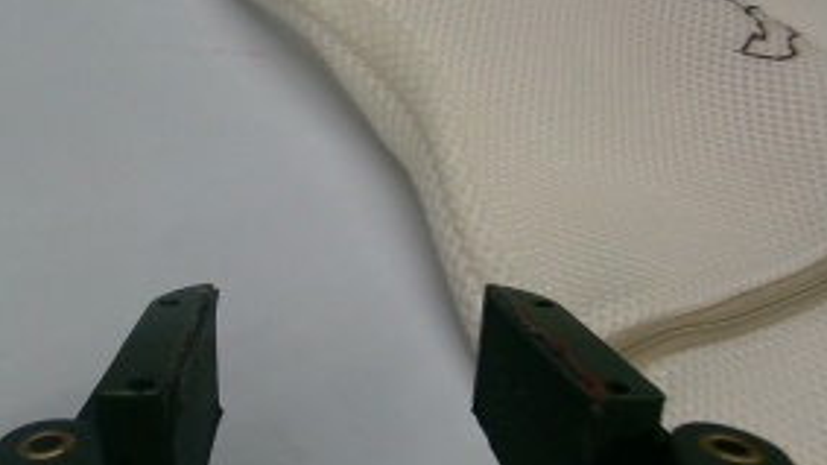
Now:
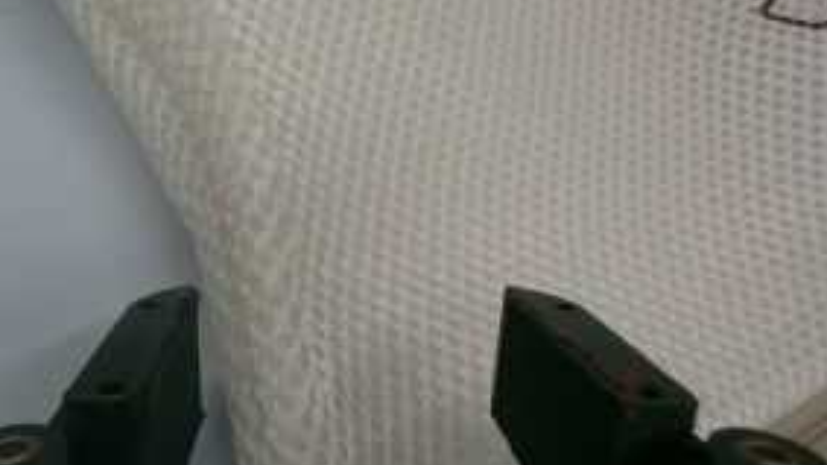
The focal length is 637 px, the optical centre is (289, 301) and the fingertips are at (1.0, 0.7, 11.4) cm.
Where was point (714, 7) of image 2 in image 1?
[707, 54]
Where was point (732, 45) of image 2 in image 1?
[723, 73]
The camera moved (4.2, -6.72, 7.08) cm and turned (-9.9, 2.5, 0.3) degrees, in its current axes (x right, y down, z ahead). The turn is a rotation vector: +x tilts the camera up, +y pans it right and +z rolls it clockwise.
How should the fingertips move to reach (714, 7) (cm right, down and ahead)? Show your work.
Same point in image 1: (707, 54)
Lens distortion: small
With the camera's turn undone = (707, 54) rotated by (9.9, -2.5, -0.3) degrees = (701, -76)
Shift in y = -76 - 7 = -83 px
Pixels from centre = -76 - 301 = -377 px
Depth = (focal length × move down - pixels from centre × move ahead) / shift = (637 × (-6.72) - (-377) × 7.08) / (-83) = (-4280.64 - (-2669.16)) / (-83) = -1611.48 / (-83) = 19.4 cm
Right of the camera ≈ 13.1 cm
Down from the camera ≈ -9.1 cm
Offset = (right, down, depth) - fingertips = (13.1, -9.1, 19.4) - (1.0, 0.7, 11.4) = (12.1, -9.8, 8.0) cm
If I closed now, would that point be between the fingertips? no
